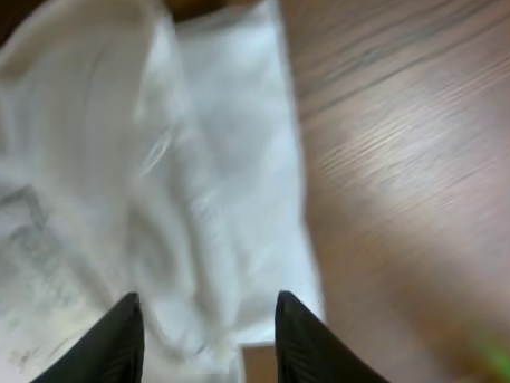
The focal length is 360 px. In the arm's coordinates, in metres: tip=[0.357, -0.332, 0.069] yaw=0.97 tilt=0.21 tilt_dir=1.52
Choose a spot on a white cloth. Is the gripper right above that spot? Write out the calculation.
White cloth: at (78, 176)
Spot straight below the gripper: (181, 204)
Error right in the image ≈ -0.043 m
Error up in the image ≈ 0.015 m
Image right, in the arm's axes = (cos(yaw), sin(yaw)) = (cos(0.97), sin(0.97)) = (0.565, 0.825)
Image up, in the arm's axes = (-sin(yaw), cos(yaw)) = (-0.825, 0.565)
Move = error right × image right + error up × image up = -0.043 × (0.565, 0.825) + 0.015 × (-0.825, 0.565) = (-0.037, -0.027) m
Goal = tip + move = (0.357, -0.332) + (-0.037, -0.027) = (0.320, -0.359) m
Length of the move = √((-0.037)² + (-0.027)²) = 0.046 m
Lined up (within 0.02 m)? 0.046 ≥ 0.02, so no
